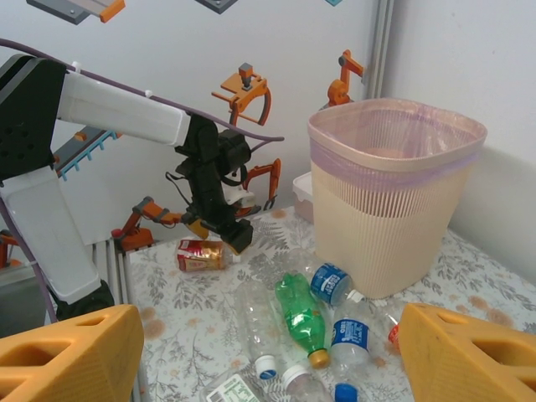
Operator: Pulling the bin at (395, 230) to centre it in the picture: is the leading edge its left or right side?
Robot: left
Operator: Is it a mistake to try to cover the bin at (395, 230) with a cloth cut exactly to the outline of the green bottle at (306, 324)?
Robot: yes
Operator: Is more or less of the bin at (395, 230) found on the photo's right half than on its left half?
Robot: more
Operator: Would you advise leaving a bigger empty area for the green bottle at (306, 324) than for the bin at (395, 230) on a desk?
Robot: no
